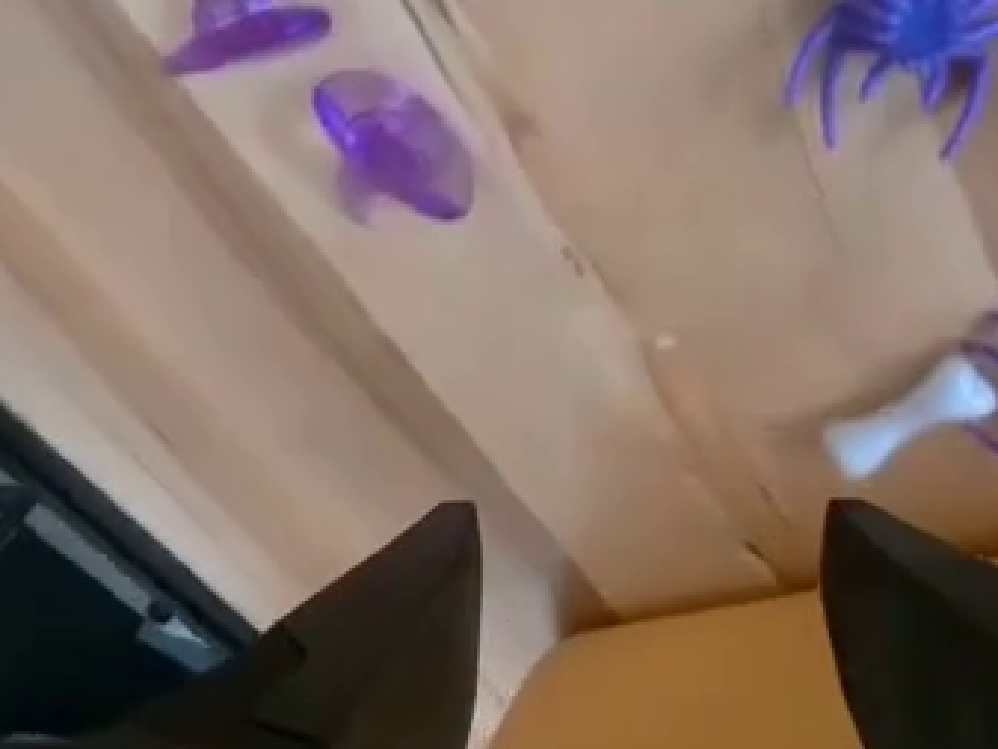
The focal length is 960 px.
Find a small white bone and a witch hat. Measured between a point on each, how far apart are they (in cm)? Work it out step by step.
Small white bone: pixel (907, 421), depth ≈ 14.0 cm
Witch hat: pixel (229, 7), depth ≈ 12.3 cm
Difference across the image ≈ 10.8 cm
Depth difference = 14.0 - 12.3 = 1.7 cm
Distance = sqrt(difference across the image^2 + depth difference^2) = sqrt(10.8^2 + 1.7^2) = 10.9 cm
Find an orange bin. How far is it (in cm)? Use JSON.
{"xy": [721, 717], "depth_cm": 14.7}
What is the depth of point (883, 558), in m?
0.089
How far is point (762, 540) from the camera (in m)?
0.164
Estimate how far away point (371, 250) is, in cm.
14.4
